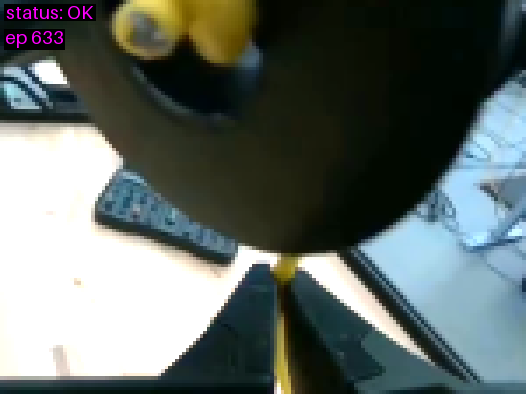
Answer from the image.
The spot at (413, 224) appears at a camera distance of two hundred thirty-nine centimetres.
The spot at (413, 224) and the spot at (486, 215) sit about seventy-five centimetres from each other.
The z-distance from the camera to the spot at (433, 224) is two hundred forty-eight centimetres.
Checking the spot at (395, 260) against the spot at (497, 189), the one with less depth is the spot at (395, 260).
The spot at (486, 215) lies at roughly two hundred eighty-three centimetres from the camera.
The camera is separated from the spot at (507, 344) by one hundred eighty-six centimetres.
